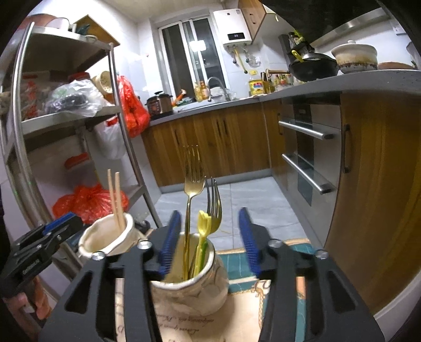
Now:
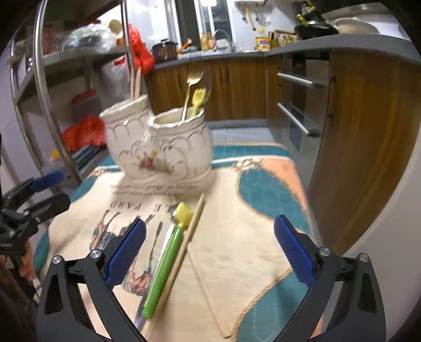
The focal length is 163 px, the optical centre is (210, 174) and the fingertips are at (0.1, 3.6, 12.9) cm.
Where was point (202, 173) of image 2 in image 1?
[218, 307]
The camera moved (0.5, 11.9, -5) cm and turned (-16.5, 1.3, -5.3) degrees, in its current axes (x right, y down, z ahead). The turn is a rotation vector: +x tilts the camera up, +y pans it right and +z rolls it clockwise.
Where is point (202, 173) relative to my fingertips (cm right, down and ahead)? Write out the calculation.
In image 1: (218, 307)
Lens distortion: too large to triangulate
Depth by eye: about 24.5 cm
Right of the camera = (x - centre x) * depth / focal length = (202 - 210) * 24.5 / 163 = -1.2 cm
Down from the camera = (y - centre y) * depth / focal length = (173 - 174) * 24.5 / 163 = -0.2 cm
Offset = (right, down, depth) - fingertips = (-1.2, -0.2, 24.5) - (0.1, 3.6, 12.9) = (-1.3, -3.8, 11.6) cm
Is that point where the fingertips would close? no
